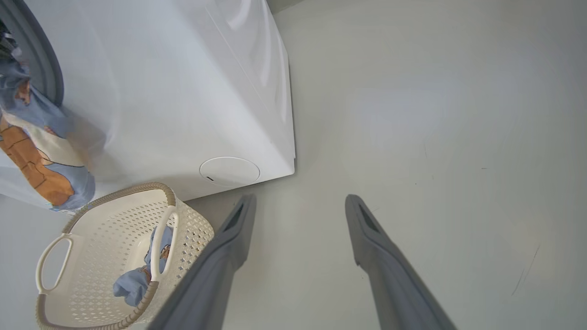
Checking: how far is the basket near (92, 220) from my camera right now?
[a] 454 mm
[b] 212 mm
[a]
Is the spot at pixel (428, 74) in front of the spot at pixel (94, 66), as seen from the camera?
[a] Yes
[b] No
[b]
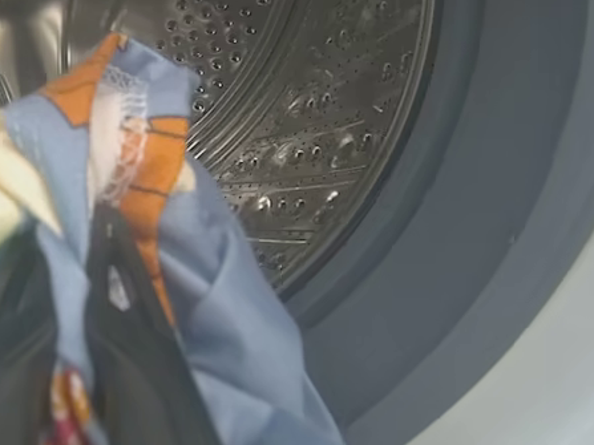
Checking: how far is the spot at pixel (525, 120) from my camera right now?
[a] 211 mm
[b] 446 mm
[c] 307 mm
[a]
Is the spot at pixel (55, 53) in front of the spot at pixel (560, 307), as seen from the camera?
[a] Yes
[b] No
[b]
